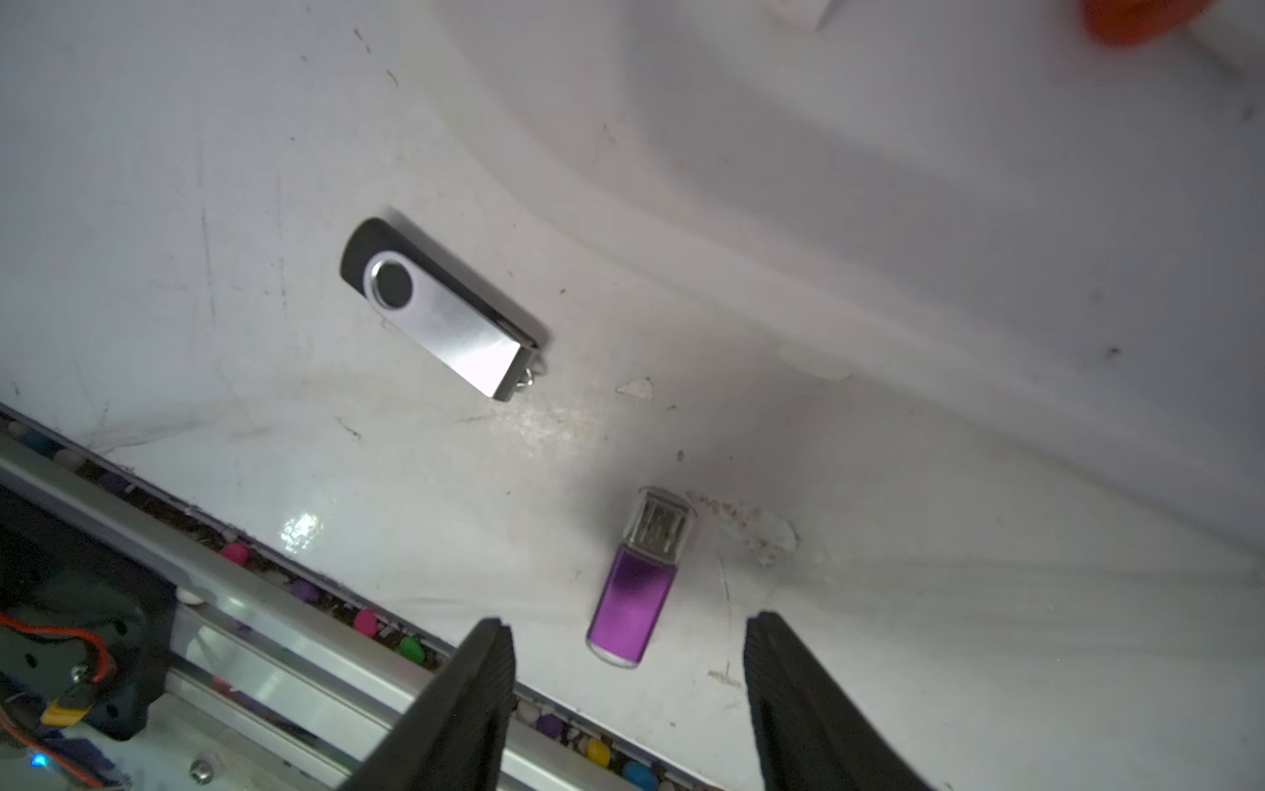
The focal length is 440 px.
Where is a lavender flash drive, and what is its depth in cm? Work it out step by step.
Pixel: (647, 556)
Endpoints: (607, 660), (673, 495)
Apparent span = √((673 − 607)² + (660 − 495)²) = 178 px
Actual span ≈ 5.0 cm
Distance from the camera = focal length × actual span / apparent span = 440 × 5.0 / 178 = 12.4 cm
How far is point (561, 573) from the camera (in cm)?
13.4
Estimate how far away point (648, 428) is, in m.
0.120
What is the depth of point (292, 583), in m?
0.178
